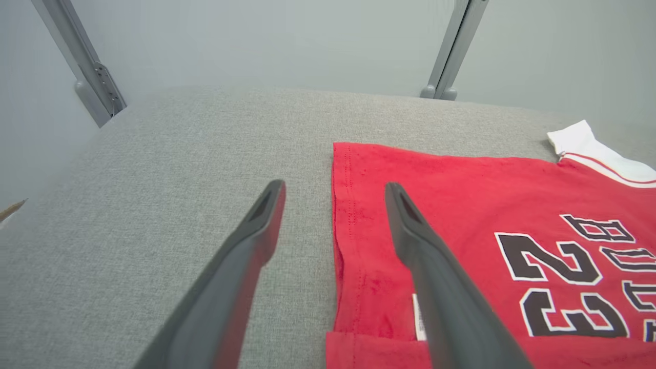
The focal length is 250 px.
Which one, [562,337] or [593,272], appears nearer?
[562,337]

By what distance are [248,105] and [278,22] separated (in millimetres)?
409

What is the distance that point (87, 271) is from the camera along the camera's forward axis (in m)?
0.18

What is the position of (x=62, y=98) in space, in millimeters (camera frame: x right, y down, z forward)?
(-650, -184, 579)

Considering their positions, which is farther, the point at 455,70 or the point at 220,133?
the point at 455,70

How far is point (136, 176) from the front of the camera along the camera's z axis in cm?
25.2

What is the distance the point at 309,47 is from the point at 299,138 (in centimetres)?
48.7

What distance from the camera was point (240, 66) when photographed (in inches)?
28.47

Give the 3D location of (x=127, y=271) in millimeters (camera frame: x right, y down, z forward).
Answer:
(-153, 75, 185)

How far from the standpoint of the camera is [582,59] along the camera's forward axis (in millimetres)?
655

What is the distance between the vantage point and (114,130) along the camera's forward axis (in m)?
0.32

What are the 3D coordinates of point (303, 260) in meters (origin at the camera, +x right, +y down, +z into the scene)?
(-0.019, 0.068, 0.197)

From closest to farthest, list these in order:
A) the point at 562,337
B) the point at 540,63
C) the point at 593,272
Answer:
the point at 562,337 → the point at 593,272 → the point at 540,63

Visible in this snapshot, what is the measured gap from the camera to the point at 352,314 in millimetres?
165

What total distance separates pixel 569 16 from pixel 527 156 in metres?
0.59

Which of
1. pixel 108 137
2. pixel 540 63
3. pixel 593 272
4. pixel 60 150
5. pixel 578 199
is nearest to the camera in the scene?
pixel 593 272

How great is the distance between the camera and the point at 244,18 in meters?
0.63

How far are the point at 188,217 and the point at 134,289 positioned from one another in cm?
6.5

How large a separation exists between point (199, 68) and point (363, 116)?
620 mm

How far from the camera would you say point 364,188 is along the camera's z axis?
244 mm

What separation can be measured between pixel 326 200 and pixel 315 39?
57.7cm

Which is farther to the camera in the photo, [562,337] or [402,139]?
[402,139]

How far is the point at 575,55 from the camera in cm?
65.1
